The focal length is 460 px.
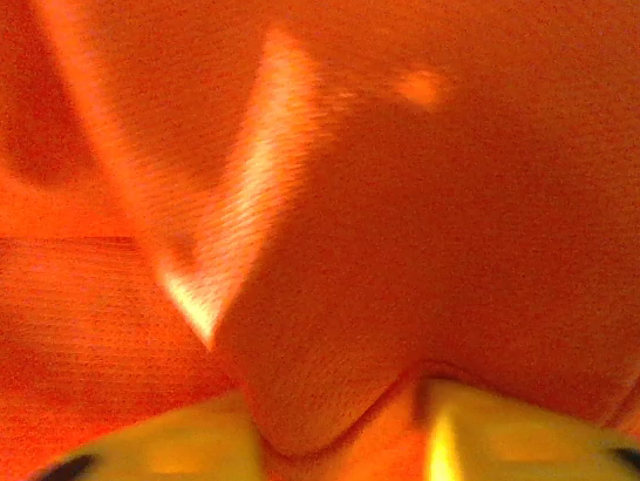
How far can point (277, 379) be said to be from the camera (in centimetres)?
8.4

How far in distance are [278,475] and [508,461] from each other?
4.6 centimetres

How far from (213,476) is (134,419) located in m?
0.044

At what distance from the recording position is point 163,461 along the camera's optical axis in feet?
0.242

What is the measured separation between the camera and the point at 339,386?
3.45 inches

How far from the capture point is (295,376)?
8.5 centimetres

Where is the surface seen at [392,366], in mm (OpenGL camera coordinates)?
(14, -25, -90)

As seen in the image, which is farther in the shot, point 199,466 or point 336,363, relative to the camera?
point 336,363

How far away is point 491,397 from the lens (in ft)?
0.261

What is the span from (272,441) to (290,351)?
0.019 m

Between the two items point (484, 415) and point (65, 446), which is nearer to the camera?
point (484, 415)

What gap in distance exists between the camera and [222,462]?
64 millimetres

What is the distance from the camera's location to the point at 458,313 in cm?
8.9

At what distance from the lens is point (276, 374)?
8.4 centimetres

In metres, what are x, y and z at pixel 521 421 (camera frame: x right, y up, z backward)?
(0.032, -0.028, -0.070)

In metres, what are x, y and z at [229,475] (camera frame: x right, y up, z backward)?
(-0.012, -0.032, -0.064)

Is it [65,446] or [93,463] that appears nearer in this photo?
[93,463]

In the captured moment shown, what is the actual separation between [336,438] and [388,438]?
11 millimetres

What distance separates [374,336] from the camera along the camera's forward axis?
0.087 m

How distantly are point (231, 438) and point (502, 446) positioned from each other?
0.041 meters
